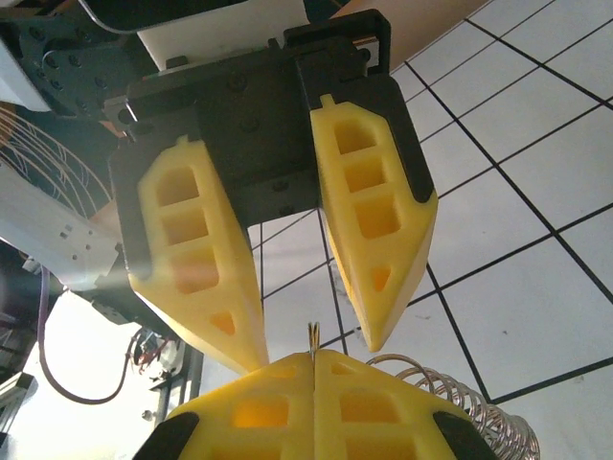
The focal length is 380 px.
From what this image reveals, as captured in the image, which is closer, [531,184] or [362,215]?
[362,215]

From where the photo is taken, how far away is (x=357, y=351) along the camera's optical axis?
343 millimetres

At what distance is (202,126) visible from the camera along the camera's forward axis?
123mm

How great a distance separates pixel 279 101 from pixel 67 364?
80.8 cm

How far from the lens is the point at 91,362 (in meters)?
0.666

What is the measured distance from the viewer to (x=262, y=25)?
0.415 feet

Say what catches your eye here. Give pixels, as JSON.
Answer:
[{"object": "metal coil", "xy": [469, 407]}]

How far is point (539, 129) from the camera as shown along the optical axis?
36.0cm

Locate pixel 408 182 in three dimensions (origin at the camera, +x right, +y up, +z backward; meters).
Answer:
(0.027, 0.013, -0.099)

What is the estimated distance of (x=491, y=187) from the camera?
35.7 cm

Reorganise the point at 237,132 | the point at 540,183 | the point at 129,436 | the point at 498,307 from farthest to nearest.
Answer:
the point at 129,436 > the point at 540,183 > the point at 498,307 > the point at 237,132

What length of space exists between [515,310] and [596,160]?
147mm

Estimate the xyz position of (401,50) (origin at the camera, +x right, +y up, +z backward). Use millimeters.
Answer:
(157, 302, -618)

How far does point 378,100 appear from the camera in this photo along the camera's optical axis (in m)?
0.108

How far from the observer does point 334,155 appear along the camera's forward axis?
102 mm

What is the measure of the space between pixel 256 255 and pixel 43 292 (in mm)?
259

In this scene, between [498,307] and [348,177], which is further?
[498,307]
